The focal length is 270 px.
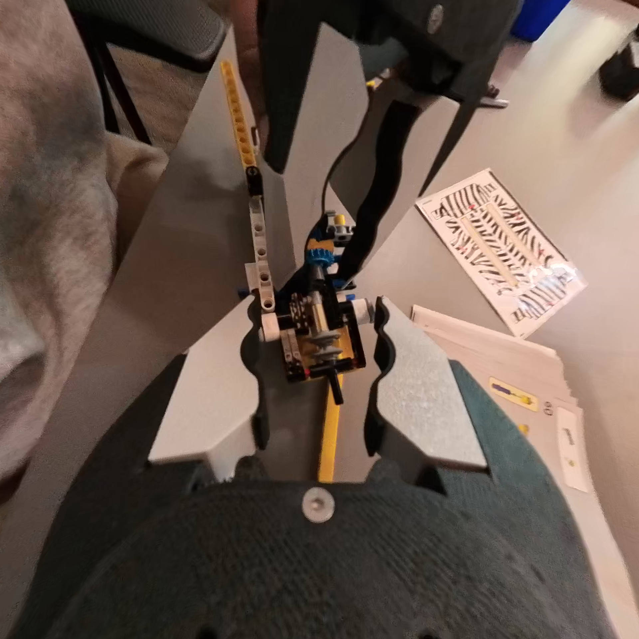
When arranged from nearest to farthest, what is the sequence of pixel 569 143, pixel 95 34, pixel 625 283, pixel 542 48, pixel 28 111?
pixel 28 111
pixel 95 34
pixel 625 283
pixel 569 143
pixel 542 48

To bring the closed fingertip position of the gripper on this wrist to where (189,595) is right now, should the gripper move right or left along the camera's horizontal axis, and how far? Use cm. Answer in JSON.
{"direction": "left", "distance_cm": 1.9}

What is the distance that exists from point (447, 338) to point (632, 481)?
0.558ft

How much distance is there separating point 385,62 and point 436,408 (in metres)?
0.130

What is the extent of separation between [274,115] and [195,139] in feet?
0.575

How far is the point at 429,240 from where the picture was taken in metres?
0.229

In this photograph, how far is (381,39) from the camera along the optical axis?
83mm

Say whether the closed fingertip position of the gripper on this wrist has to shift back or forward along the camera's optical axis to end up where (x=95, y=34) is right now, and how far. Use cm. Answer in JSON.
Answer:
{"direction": "forward", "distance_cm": 7.6}

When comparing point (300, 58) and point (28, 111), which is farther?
point (28, 111)

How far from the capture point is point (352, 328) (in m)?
0.150

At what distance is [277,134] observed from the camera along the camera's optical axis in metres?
0.087

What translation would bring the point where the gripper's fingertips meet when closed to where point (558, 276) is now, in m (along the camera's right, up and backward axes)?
(0.217, 0.024, -0.091)

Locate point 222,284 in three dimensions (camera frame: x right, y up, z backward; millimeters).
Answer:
(-66, 24, -183)

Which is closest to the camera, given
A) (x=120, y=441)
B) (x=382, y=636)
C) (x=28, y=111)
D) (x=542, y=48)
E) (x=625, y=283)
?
(x=382, y=636)

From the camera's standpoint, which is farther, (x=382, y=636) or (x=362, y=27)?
(x=362, y=27)

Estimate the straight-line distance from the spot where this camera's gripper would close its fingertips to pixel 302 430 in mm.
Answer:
85

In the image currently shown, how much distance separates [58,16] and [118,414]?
0.576ft

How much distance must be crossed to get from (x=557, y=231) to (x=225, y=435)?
340 millimetres

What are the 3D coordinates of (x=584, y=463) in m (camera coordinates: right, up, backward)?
(0.189, -0.102, -0.190)

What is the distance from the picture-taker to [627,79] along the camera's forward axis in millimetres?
334

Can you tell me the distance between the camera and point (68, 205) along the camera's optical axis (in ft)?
0.500

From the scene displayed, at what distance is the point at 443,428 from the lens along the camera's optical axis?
0.222ft

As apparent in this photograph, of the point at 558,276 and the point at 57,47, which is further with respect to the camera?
the point at 558,276

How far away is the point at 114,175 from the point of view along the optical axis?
23.0 cm

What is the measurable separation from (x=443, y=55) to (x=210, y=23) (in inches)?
11.00

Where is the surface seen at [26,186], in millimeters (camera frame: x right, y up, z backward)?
(-148, 67, -135)

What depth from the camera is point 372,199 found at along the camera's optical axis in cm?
13.4
